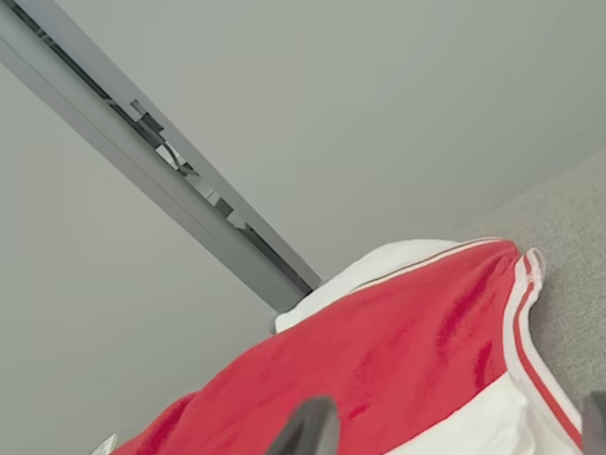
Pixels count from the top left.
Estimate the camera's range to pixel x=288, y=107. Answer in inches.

Around 24.9 inches.

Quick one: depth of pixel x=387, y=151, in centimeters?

About 64.1 centimeters from the camera.

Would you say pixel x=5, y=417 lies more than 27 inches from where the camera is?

yes

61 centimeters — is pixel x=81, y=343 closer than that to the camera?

no

